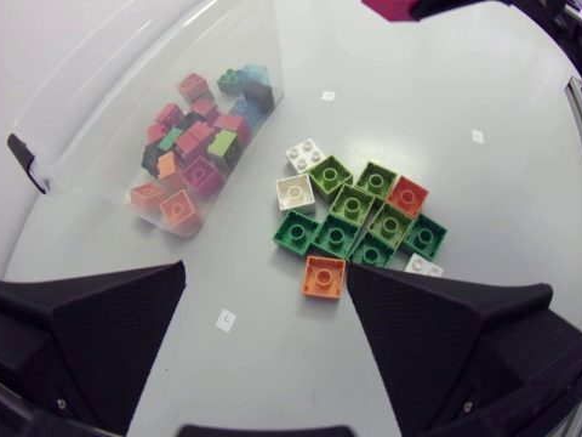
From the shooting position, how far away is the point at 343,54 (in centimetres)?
35.0

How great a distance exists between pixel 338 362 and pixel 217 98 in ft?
0.812

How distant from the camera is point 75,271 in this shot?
0.283 metres

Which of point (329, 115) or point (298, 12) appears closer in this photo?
point (329, 115)

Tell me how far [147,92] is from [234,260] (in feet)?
0.566

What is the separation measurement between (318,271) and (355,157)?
12.9cm

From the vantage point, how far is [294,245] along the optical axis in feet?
0.792

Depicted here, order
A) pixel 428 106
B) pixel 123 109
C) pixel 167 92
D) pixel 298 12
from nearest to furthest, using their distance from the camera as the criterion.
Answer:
pixel 123 109, pixel 167 92, pixel 428 106, pixel 298 12

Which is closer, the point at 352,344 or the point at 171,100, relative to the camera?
the point at 171,100

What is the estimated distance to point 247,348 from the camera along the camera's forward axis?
224 millimetres

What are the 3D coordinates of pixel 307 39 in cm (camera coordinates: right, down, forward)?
(3.3, -28.8, 37.8)

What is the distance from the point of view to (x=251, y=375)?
8.41 inches

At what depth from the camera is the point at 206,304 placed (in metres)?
0.245

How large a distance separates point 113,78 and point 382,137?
55.0 cm

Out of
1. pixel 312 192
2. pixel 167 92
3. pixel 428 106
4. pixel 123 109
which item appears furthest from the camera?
pixel 428 106

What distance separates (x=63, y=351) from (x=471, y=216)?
30.1 cm

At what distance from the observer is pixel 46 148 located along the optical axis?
0.642ft

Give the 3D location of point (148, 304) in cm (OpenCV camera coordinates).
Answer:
(-4.3, 2.7, 7.3)

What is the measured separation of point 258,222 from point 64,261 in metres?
0.296

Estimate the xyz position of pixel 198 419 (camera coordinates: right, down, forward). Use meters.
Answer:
(-0.081, 0.194, 0.200)

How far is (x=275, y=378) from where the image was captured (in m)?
0.211

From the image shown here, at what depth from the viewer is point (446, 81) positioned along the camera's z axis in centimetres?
30.2

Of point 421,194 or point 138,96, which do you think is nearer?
point 138,96
